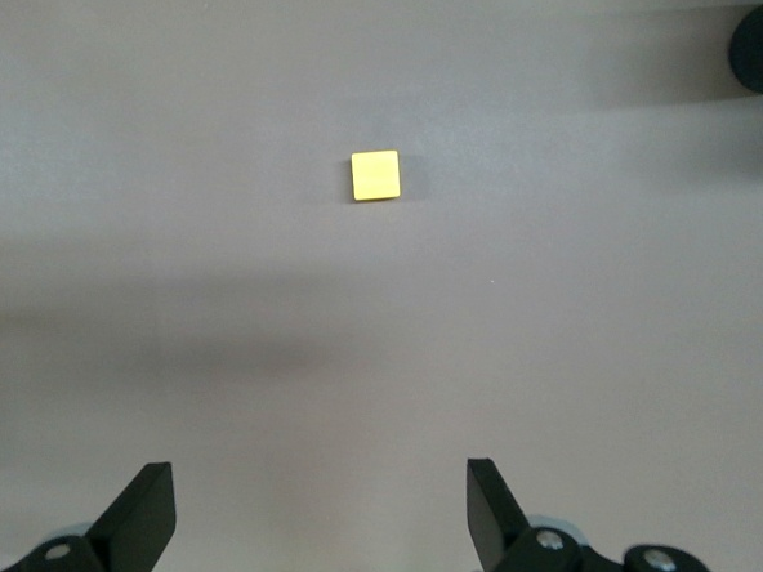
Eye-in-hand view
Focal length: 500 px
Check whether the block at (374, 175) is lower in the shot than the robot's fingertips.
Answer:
No.
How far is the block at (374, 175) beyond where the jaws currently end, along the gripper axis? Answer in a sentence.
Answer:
The along-axis distance from the fingertips to the block at (374, 175) works out to 39.8 centimetres.
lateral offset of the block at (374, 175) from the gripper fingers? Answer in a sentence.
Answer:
The side offset from the fingertips to the block at (374, 175) works out to 3.7 centimetres right.
